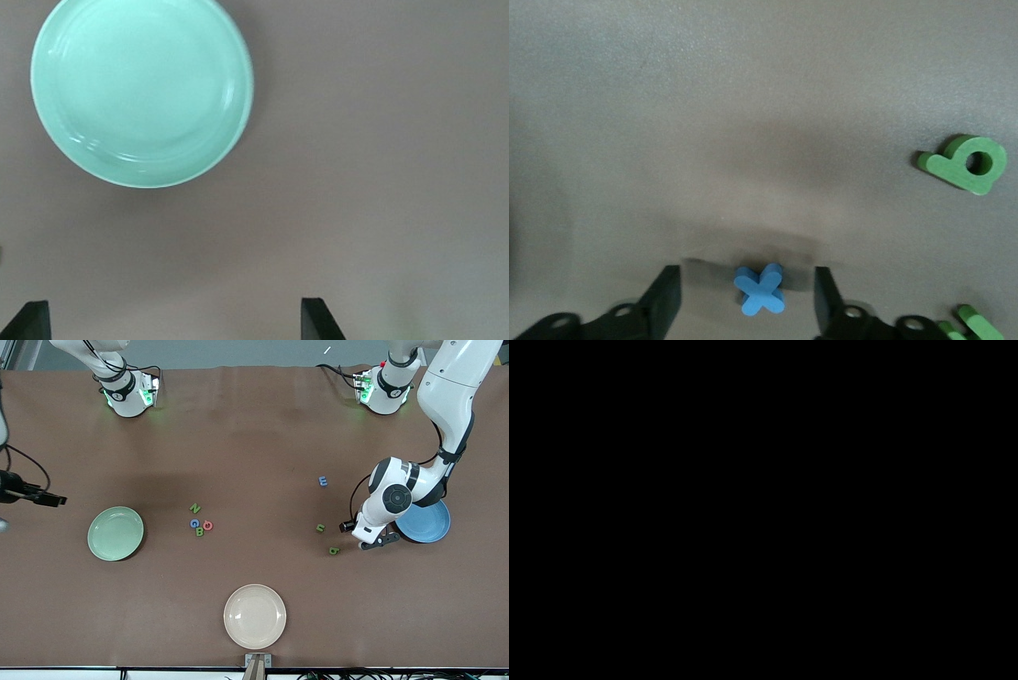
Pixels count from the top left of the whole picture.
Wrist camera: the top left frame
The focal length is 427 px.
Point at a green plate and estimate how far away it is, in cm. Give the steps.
Location: (143, 78)
Opposite edges: (30, 79), (253, 79)
Size in the image = 253 - 30 = 223 px
True size ~ 19.9 cm
Distance from the camera = focal length * true size / size in the image = 427 * 19.9 / 223 = 38.1 cm
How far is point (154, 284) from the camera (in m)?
0.503
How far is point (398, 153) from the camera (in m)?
0.427
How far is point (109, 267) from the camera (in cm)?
49.5
